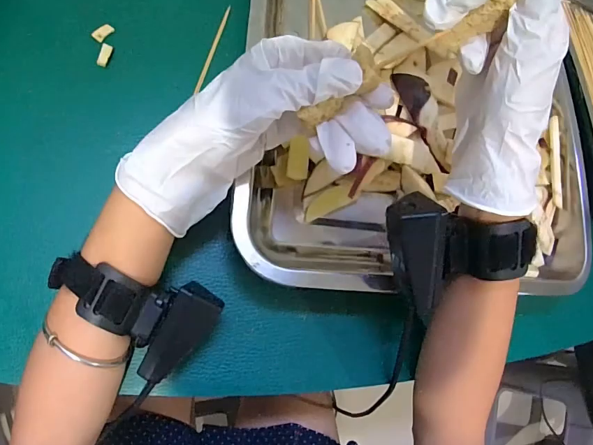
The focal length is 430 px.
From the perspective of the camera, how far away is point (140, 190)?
0.23m

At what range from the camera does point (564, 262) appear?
0.36 m

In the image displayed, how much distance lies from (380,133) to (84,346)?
212mm

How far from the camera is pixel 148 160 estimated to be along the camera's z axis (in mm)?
231

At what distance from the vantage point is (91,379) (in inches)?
9.19

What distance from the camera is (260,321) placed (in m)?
0.31

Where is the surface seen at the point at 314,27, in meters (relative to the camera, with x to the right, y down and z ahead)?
(0.019, -0.178, 0.367)

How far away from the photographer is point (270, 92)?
22.3cm

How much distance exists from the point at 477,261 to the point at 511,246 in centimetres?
2.4

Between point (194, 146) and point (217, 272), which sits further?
point (217, 272)

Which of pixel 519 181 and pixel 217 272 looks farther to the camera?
pixel 217 272

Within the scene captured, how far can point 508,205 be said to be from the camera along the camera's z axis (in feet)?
0.73

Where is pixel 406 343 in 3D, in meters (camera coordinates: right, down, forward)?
(0.084, 0.091, 0.309)

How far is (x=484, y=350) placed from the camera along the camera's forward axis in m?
0.27

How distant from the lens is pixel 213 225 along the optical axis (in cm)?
32.3

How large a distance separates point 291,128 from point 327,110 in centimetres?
4.2

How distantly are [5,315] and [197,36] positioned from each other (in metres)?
0.28

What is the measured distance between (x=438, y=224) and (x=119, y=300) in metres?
0.19

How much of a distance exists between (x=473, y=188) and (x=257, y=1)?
0.22 m

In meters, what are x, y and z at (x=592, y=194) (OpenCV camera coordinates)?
(0.350, -0.030, 0.419)
